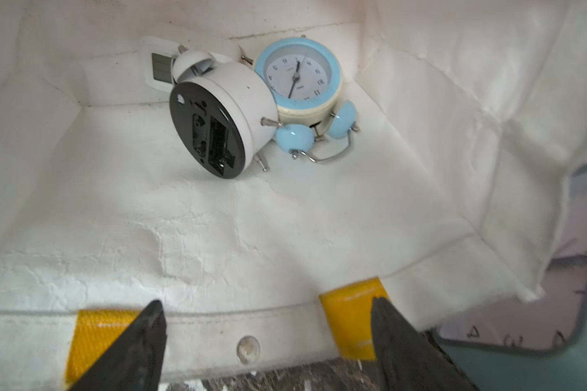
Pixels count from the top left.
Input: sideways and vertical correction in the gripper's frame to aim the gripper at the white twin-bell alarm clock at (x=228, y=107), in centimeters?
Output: Left: 2.8 cm; up: 2.8 cm.
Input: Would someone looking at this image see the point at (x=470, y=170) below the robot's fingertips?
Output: No.
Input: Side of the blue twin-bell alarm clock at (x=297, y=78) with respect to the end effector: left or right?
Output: Right.
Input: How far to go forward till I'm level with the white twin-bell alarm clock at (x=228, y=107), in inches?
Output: About 4.9 in.
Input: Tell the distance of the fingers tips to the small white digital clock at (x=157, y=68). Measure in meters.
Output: About 0.208 m.
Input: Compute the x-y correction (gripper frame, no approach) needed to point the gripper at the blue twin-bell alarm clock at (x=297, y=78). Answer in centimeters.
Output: Right: 2.5 cm; up: 3.4 cm.
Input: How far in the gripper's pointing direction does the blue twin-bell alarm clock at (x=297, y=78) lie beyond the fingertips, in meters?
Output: About 0.188 m.
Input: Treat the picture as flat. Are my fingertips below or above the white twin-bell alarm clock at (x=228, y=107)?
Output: Below.
